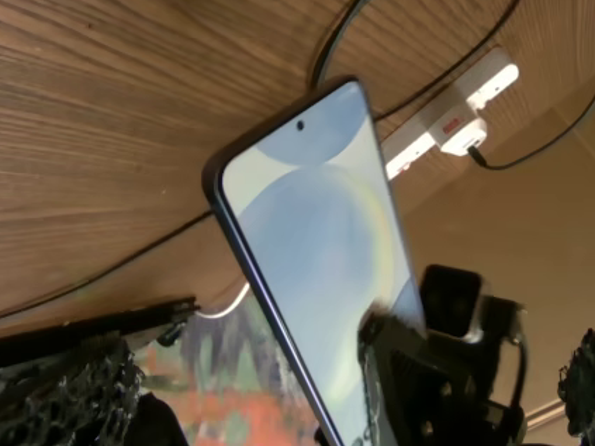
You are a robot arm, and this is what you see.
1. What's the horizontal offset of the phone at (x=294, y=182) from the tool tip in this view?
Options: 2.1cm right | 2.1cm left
2.1cm left
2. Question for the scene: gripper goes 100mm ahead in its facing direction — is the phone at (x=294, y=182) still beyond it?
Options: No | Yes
No
